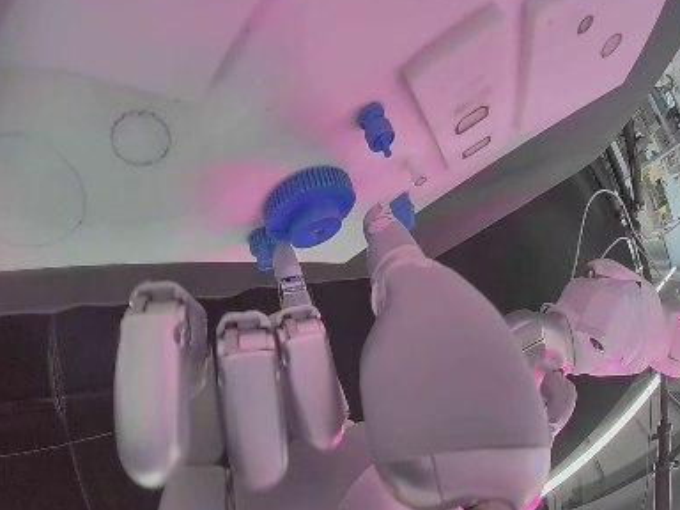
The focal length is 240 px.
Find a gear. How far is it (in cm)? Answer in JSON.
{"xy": [309, 204], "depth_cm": 13.3}
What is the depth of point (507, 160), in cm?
22.1
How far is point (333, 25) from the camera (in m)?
0.062
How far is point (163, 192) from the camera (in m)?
0.087
